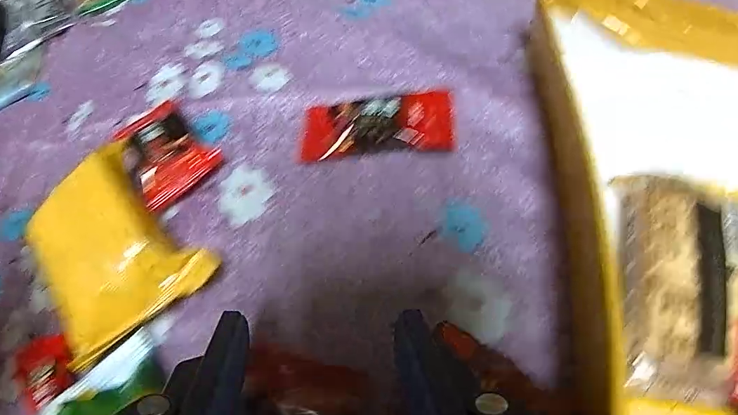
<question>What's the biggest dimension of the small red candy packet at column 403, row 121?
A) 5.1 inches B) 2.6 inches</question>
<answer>B)</answer>
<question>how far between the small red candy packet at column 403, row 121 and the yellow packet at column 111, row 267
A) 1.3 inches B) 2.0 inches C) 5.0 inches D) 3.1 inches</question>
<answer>C)</answer>
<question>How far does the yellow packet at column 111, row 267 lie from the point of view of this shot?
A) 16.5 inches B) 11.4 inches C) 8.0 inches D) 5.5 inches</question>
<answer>D)</answer>
